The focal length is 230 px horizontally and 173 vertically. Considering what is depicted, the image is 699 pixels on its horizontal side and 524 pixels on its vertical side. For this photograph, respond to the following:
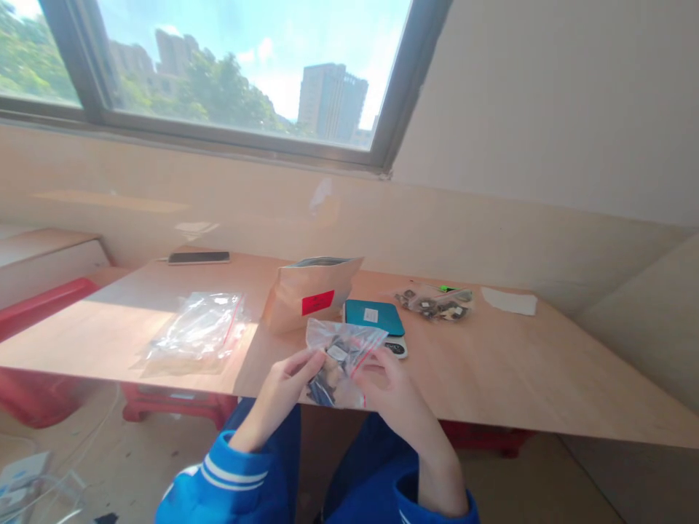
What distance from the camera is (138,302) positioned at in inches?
19.22

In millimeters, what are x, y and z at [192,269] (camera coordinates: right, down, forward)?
(-441, 29, 625)

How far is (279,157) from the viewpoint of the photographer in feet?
1.935

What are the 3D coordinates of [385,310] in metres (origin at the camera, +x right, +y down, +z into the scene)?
(0.085, 0.157, 0.569)

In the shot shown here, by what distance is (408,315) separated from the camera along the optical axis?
23.45 inches

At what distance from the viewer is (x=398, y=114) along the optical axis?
1.777 feet

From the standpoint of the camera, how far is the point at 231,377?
36.4 cm

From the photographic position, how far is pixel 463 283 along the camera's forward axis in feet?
2.678

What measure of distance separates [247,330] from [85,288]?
61.6 cm

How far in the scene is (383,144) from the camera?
1.904 ft

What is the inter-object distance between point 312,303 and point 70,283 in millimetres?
794

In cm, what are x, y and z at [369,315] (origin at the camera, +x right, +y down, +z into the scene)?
(4.4, 16.4, 54.0)

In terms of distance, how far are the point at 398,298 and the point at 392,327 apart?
0.507 ft

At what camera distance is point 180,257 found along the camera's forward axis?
647mm

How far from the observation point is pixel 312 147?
1.918 feet

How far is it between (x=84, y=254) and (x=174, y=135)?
562mm
